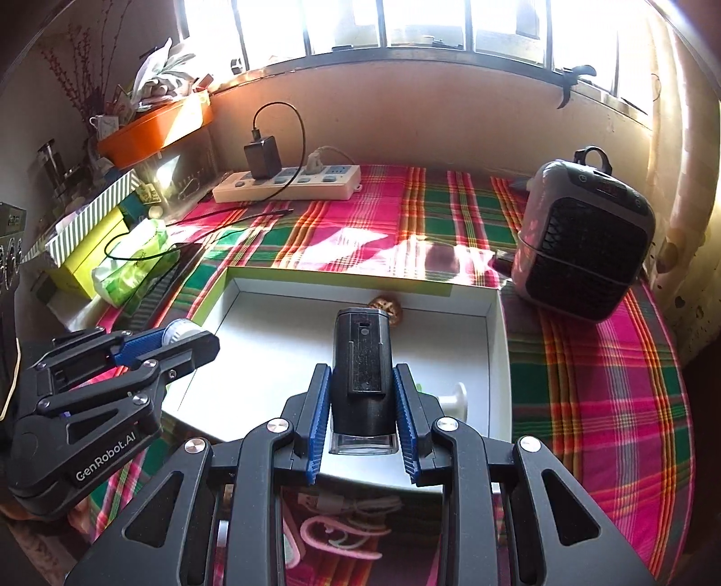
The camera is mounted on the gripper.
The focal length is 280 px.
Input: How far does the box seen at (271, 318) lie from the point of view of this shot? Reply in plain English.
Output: The distance between the lens and the box seen at (271, 318) is 239 mm.
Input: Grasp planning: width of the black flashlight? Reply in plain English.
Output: The estimated width of the black flashlight is 25 mm.
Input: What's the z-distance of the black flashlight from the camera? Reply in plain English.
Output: The black flashlight has a depth from the camera of 106 mm.
